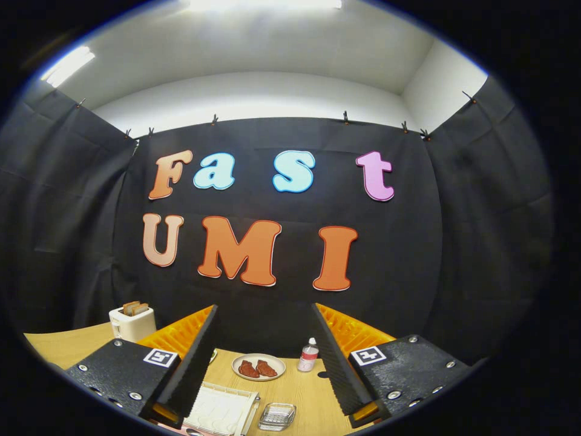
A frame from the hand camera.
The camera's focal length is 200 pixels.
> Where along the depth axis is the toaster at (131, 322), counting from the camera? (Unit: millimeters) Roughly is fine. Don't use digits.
four hundred thirty-two millimetres
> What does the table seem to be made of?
It looks like it's made of light-coloured wood or a wood-look material.
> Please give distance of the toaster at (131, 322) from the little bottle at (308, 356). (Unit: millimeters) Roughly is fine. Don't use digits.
six hundred forty-one millimetres
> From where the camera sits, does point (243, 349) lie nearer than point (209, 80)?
yes
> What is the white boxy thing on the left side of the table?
A toaster with bread in it
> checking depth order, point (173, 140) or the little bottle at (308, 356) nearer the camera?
the little bottle at (308, 356)
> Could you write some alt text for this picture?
A fisheye view past two gripper fingers shows a table with food and small items in front of a black curtain with colourful letters reading "Fast UMI".
